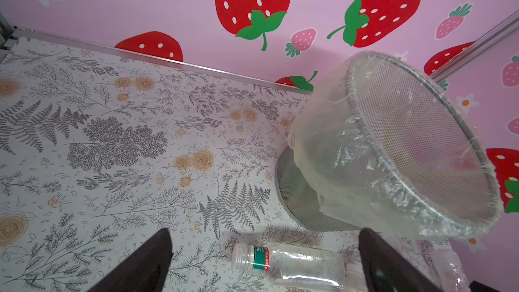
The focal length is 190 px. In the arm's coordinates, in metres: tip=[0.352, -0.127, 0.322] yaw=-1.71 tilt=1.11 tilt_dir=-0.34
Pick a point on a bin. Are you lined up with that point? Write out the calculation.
Bin: pixel (387, 156)
Going straight down, the gripper lands at: (203, 259)
Offset right in the image ≈ 0.144 m
Offset up in the image ≈ 0.077 m
Image right, in the arm's axes = (cos(yaw), sin(yaw)) = (cos(-1.71), sin(-1.71)) = (-0.139, -0.990)
Image up, in the arm's axes = (-sin(yaw), cos(yaw)) = (0.990, -0.139)
Move = offset right * image right + offset up * image up = 0.144 * (-0.139, -0.990) + 0.077 * (0.990, -0.139) = (0.056, -0.153) m
Goal = tip + move = (0.352, -0.127) + (0.056, -0.153) = (0.408, -0.280) m
Distance to move = sqrt(0.056^2 + (-0.153)^2) = 0.163 m
Lined up (within 0.02 m)? 0.163 >= 0.02, so no
